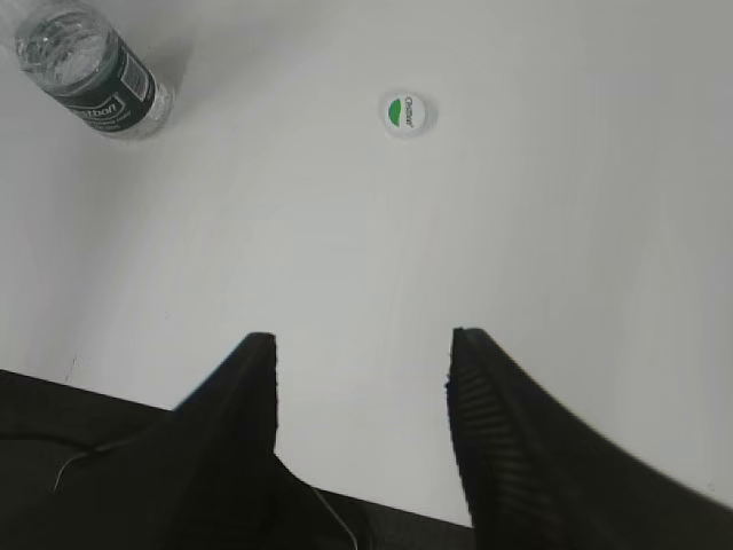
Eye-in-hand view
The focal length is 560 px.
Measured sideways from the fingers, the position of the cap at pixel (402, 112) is 3.4 cm right.
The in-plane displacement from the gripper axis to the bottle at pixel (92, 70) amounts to 15.6 cm left and 3.3 cm up.
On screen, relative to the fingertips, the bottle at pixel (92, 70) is higher.
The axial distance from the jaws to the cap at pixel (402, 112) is 31.6 cm.
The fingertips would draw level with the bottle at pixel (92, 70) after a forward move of 25.6 cm.
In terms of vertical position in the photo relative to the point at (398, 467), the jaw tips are further up.
